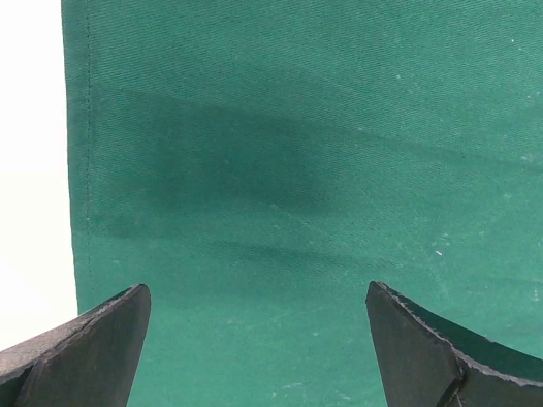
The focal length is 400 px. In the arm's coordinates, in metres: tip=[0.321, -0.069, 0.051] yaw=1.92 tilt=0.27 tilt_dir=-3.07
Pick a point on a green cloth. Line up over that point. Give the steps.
Green cloth: at (291, 137)
Spot straight below the gripper: (256, 234)
Offset right in the image ~ 0.015 m
Offset up in the image ~ 0.044 m
Image right, in the arm's axes = (cos(yaw), sin(yaw)) = (cos(1.92), sin(1.92)) = (-0.342, 0.940)
Image up, in the arm's axes = (-sin(yaw), cos(yaw)) = (-0.940, -0.342)
Move = offset right * image right + offset up * image up = 0.015 * (-0.342, 0.940) + 0.044 * (-0.940, -0.342) = (-0.046, -0.001) m
Target = tip + move = (0.321, -0.069) + (-0.046, -0.001) = (0.275, -0.070) m
Distance to move = sqrt((-0.046)**2 + (-0.001)**2) = 0.046 m
Lined up before the move (within 0.02 m)? 0.046 >= 0.02, so no
